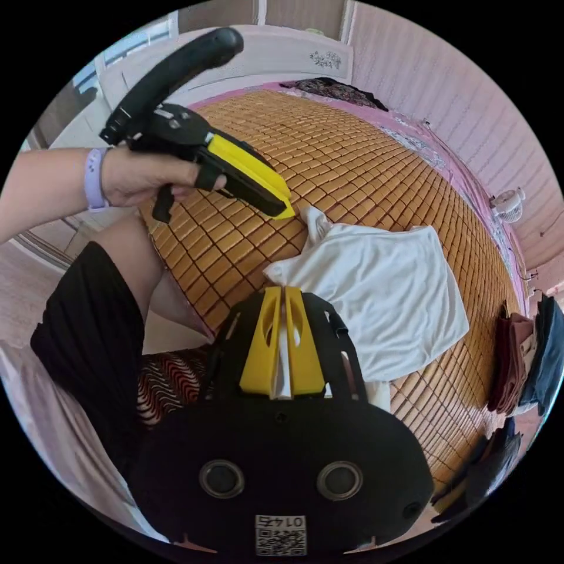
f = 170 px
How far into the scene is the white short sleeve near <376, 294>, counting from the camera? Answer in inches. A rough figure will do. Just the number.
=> 6
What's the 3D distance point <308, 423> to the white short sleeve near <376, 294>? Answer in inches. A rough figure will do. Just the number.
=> 6
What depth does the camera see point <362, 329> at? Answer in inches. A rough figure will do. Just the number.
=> 6
